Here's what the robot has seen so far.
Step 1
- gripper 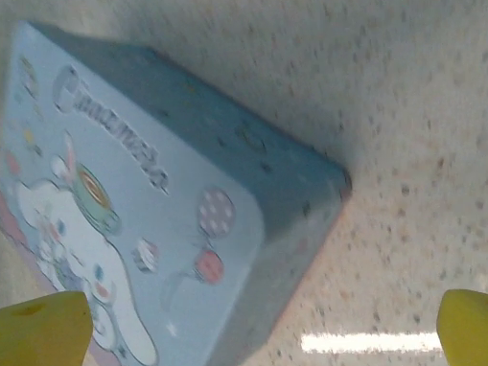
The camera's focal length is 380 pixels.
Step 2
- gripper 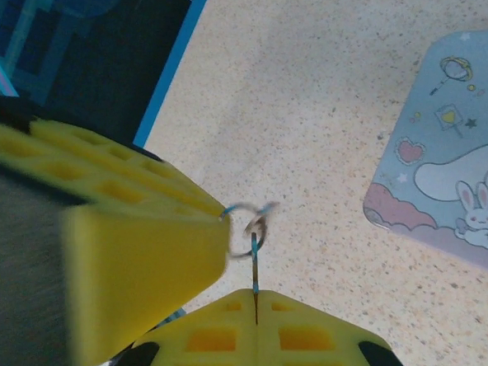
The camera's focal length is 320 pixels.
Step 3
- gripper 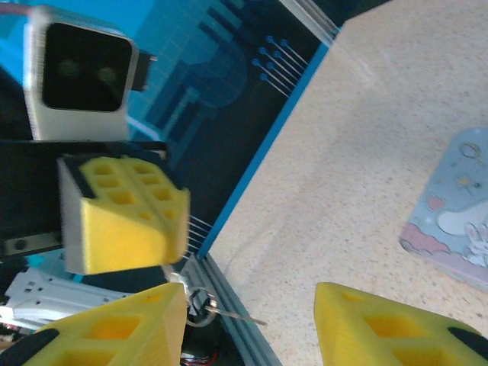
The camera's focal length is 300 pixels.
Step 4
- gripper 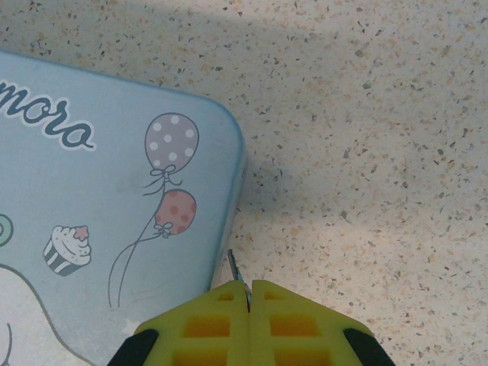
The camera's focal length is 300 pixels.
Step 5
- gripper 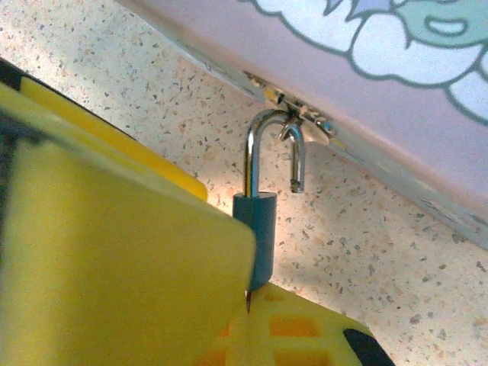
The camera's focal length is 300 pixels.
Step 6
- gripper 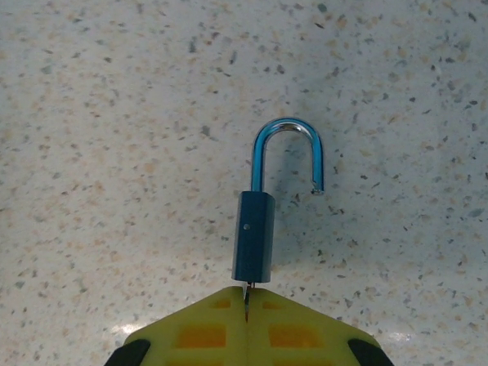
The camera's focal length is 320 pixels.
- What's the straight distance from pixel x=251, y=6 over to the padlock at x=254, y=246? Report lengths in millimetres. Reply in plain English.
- My estimate is 85 millimetres.
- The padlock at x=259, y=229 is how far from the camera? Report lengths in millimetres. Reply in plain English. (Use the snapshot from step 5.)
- The depth is 77 millimetres.
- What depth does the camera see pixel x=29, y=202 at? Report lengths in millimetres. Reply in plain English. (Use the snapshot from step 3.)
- Approximately 151 millimetres.
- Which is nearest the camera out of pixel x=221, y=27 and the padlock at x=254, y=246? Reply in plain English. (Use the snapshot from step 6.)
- Closer: the padlock at x=254, y=246
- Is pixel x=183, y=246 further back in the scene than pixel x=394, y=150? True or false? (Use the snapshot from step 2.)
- false
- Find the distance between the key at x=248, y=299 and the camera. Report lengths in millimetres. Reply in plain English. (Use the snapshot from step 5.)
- It's about 77 millimetres away.
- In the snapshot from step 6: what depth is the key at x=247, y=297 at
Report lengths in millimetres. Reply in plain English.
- About 84 millimetres from the camera.
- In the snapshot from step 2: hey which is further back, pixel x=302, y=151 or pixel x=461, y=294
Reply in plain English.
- Pixel x=302, y=151 sits farther back.
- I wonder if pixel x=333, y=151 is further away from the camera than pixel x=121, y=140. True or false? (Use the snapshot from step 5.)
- true
